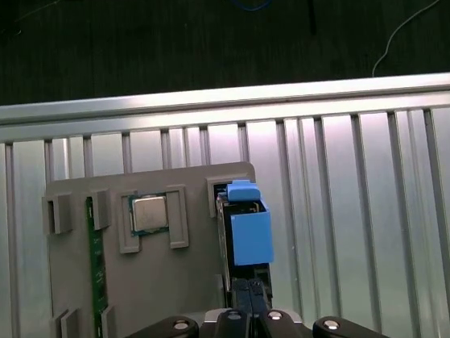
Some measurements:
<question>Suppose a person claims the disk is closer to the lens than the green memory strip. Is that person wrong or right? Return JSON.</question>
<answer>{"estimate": "right"}</answer>
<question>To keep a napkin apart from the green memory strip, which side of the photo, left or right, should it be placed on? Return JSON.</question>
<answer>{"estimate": "right"}</answer>
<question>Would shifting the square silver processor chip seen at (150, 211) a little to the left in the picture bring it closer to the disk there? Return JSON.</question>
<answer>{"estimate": "no"}</answer>
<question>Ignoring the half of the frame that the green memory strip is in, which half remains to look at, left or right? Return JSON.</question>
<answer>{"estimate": "right"}</answer>
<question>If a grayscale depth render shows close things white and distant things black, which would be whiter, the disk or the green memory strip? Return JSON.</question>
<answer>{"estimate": "the disk"}</answer>
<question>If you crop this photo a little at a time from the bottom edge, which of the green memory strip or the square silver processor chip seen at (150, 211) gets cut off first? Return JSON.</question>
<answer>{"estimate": "the green memory strip"}</answer>
